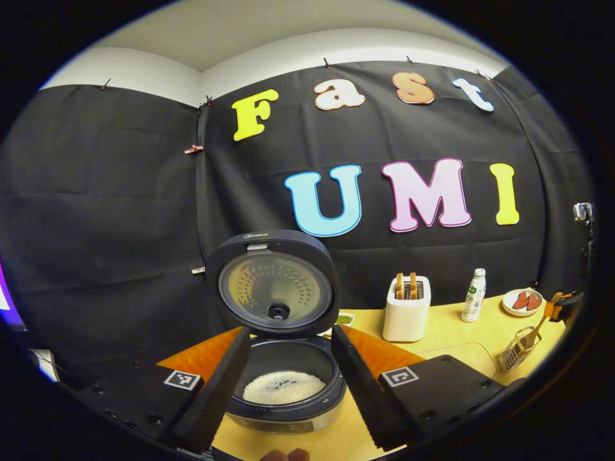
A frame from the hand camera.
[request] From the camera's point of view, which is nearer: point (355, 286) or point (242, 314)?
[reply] Point (242, 314).
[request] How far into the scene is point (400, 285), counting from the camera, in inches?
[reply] About 20.5 inches.
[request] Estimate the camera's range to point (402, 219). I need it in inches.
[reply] About 28.8 inches.
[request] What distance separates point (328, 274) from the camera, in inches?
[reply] About 12.1 inches.
